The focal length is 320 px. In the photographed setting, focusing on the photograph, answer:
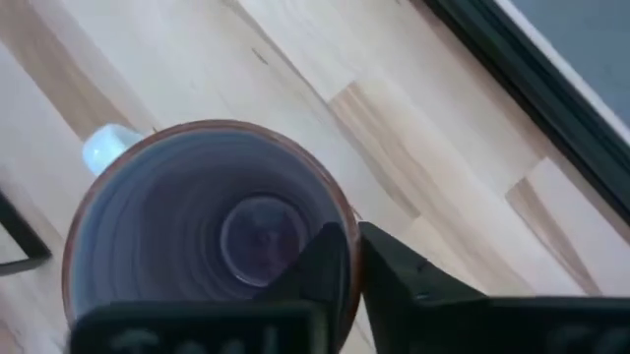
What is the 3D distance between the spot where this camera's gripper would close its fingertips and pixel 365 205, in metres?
0.090

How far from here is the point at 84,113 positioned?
197mm

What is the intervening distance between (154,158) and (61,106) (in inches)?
5.94

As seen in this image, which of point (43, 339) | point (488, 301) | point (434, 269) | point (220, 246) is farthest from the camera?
point (43, 339)

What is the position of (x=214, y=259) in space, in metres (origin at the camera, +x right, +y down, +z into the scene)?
(-0.045, 0.036, 0.142)

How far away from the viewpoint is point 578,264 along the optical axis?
0.643 feet

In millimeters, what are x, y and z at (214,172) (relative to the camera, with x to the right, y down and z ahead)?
(-38, -3, 120)

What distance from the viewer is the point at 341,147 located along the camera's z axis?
0.200m

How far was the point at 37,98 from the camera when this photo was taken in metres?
0.197

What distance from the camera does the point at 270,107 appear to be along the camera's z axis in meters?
0.201

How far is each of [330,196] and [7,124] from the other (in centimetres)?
22.3

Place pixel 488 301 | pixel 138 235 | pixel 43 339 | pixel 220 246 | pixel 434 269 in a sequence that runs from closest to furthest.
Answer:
pixel 488 301 → pixel 434 269 → pixel 138 235 → pixel 220 246 → pixel 43 339

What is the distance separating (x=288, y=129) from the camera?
200mm

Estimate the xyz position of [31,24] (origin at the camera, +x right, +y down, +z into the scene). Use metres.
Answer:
(-0.181, -0.099, 0.201)

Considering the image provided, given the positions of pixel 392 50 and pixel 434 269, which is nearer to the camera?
pixel 434 269

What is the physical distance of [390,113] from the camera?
203 mm

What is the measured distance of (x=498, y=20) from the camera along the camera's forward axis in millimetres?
192

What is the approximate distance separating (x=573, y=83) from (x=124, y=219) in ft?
0.859

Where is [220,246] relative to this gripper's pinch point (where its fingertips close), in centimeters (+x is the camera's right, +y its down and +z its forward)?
(-5.5, 1.2, 3.8)

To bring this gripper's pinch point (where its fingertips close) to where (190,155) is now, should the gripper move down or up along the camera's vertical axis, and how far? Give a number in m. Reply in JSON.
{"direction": "up", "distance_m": 0.026}

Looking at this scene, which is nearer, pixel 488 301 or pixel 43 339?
pixel 488 301

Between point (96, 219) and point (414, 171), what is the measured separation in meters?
0.166

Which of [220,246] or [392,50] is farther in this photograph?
[392,50]

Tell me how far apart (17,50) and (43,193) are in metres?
0.093

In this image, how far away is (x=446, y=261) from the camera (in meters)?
0.194

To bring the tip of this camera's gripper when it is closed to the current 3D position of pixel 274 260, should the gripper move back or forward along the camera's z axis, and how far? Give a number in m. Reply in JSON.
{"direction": "forward", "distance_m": 0.044}

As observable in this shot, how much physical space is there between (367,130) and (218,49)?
109 millimetres
